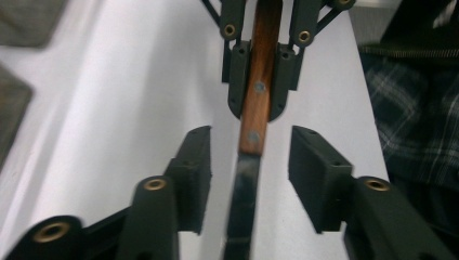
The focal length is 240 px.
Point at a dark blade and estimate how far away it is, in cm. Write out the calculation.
Pixel: (239, 228)
Edges: (230, 206), (255, 209)
Size in pixels = √((255 - 230)² + (209 - 206)²) = 25 px
True size ≈ 1.2 cm
Distance = focal length · true size / size in pixels = 240 · 1.2 / 25 = 11.5 cm
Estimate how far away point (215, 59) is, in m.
0.199
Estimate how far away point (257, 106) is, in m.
0.118
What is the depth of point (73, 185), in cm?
15.7
